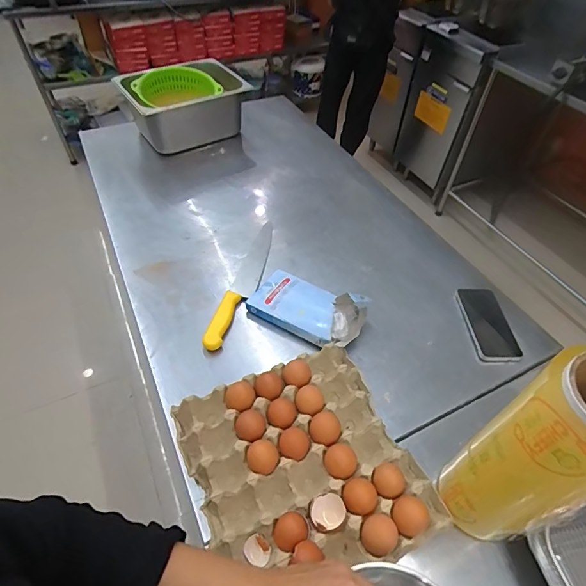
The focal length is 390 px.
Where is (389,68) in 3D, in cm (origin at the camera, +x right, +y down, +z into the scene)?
(55.0, -128.1, 223.0)

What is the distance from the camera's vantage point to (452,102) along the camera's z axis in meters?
2.047

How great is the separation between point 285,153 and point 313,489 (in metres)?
0.953

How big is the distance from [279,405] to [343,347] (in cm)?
16.3

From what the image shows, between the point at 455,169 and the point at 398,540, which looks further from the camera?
the point at 455,169

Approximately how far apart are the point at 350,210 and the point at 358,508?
715 millimetres

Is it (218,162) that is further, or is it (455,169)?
(455,169)

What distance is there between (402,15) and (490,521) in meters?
2.303

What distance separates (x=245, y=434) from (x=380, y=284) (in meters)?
0.429

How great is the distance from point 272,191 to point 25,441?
4.193 ft

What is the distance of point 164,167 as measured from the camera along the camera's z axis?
107.6 cm

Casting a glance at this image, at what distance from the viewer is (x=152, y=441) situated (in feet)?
4.689

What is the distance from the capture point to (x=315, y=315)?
0.711 meters

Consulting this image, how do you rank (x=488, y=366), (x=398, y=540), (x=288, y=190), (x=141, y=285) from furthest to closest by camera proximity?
(x=288, y=190) > (x=141, y=285) > (x=488, y=366) > (x=398, y=540)

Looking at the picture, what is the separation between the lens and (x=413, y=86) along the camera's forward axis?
88.44 inches

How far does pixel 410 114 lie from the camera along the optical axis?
237.2cm

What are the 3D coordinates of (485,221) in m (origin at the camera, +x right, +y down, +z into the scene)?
(1.165, -0.431, 2.359)

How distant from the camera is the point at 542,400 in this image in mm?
354

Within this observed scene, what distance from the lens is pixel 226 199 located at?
1.008 metres

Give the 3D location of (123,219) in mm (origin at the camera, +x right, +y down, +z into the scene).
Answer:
(-415, -179, 953)

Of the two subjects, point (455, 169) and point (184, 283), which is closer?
point (184, 283)

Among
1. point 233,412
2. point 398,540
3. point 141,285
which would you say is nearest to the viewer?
point 398,540

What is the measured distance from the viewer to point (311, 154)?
122.2 cm
